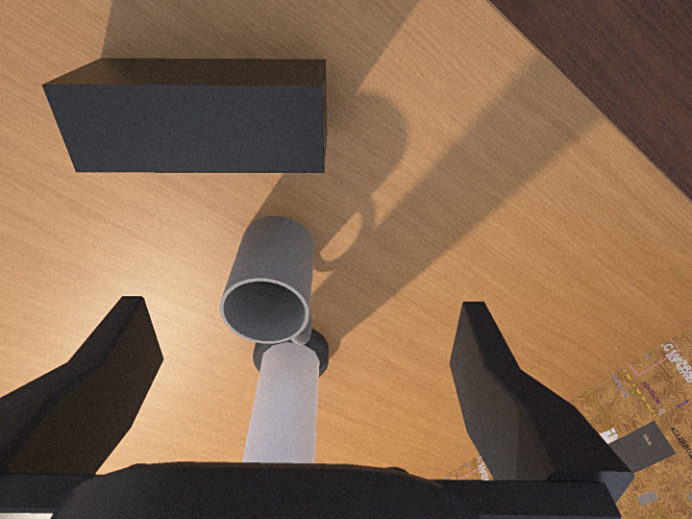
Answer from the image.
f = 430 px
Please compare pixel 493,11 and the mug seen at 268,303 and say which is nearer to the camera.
I'd say pixel 493,11.
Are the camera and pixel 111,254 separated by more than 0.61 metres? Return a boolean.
False
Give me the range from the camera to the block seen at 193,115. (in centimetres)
The depth is 27.6 centimetres.
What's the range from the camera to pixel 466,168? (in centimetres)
Approximately 38.6 centimetres.
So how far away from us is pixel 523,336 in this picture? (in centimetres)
It's about 51.4 centimetres away.
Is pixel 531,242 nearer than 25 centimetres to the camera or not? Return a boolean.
False
